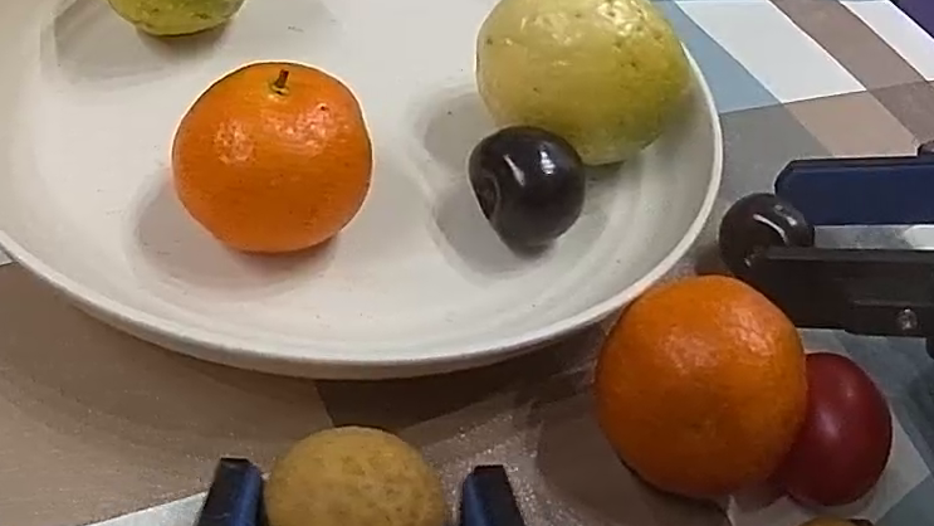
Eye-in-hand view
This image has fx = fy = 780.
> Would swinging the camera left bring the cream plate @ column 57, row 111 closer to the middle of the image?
yes
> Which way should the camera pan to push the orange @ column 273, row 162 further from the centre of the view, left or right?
right
